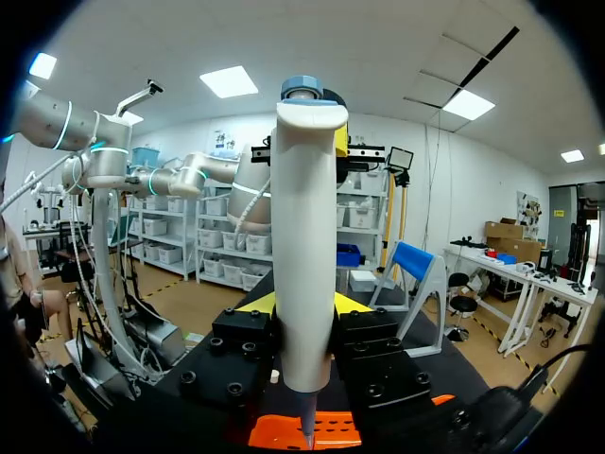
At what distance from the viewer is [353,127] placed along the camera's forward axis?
263.2 centimetres

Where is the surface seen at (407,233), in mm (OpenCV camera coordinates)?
(1440, 179, 2580)

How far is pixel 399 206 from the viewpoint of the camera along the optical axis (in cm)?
256.0

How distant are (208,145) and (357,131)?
7.877 ft

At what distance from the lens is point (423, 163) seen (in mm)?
2529

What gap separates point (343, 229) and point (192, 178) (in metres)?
1.70

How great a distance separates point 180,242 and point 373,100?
3.34m

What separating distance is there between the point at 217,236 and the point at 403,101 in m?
3.01

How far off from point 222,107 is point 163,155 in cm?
163.8

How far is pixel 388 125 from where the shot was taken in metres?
2.57

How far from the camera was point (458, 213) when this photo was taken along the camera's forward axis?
2.49 m

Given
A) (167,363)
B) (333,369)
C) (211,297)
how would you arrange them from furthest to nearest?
(211,297), (167,363), (333,369)

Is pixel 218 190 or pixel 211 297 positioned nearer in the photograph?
pixel 211 297

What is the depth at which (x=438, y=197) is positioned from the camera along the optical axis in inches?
99.41

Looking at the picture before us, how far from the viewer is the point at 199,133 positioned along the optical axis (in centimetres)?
291.3

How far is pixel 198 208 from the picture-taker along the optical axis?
2.38 meters

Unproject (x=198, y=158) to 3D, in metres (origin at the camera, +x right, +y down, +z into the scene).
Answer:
(-0.431, -0.249, 0.690)

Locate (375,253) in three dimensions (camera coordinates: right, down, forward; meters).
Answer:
(0.916, 0.430, 2.515)

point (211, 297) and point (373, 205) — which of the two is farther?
point (373, 205)

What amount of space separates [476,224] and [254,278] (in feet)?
11.50

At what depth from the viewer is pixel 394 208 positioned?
256.5 centimetres

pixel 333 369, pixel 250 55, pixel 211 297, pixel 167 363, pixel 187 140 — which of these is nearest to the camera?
pixel 333 369

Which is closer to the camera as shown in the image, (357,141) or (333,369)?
(333,369)
